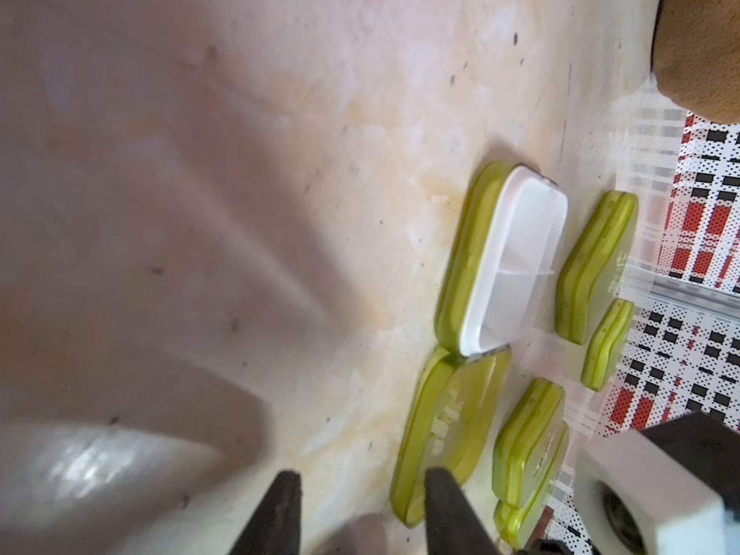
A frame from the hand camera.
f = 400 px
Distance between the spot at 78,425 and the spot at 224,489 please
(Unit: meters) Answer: roughly 0.041 m
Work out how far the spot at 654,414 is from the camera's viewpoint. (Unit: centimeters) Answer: Somewhere near 79.6 cm.
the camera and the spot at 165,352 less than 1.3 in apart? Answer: No
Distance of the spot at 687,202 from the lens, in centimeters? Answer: 69.6 cm.
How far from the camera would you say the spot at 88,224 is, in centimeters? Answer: The camera is 5.9 cm from the spot at 88,224.
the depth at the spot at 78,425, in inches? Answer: About 2.6 in.
